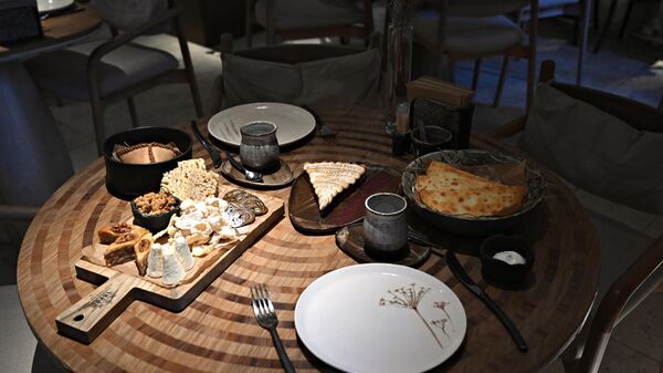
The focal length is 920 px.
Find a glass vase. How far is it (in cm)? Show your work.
Pixel: (398, 69)
Opposite edges: (391, 131), (402, 24)
Size in the image = √((402 - 391)² + (131 - 24)²) = 108 px
Physical size ≈ 25.3 cm
Depth = focal length × physical size / size in the image = 920 × 25.3 / 108 = 215.5 cm
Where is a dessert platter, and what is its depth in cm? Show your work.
Pixel: (166, 246)
Opposite edges: (55, 321), (252, 193)
Size in the image = √((252 - 55)² + (321 - 193)²) = 235 px
Physical size ≈ 42.8 cm
Depth = focal length × physical size / size in the image = 920 × 42.8 / 235 = 167.6 cm
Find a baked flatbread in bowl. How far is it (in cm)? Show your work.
Pixel: (472, 190)
Opposite edges: (401, 185), (544, 195)
Size in the image = √((544 - 401)² + (195 - 185)²) = 143 px
Physical size ≈ 27.6 cm
Depth = focal length × physical size / size in the image = 920 × 27.6 / 143 = 177.6 cm
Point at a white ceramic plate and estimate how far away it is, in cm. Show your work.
Pixel: (262, 112)
Opposite edges: (208, 123), (314, 121)
Size in the image = √((314 - 208)² + (123 - 121)²) = 106 px
Physical size ≈ 24.9 cm
Depth = focal length × physical size / size in the image = 920 × 24.9 / 106 = 216.1 cm
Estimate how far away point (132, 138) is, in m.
1.962
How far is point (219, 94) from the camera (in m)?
2.476
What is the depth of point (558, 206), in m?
1.840
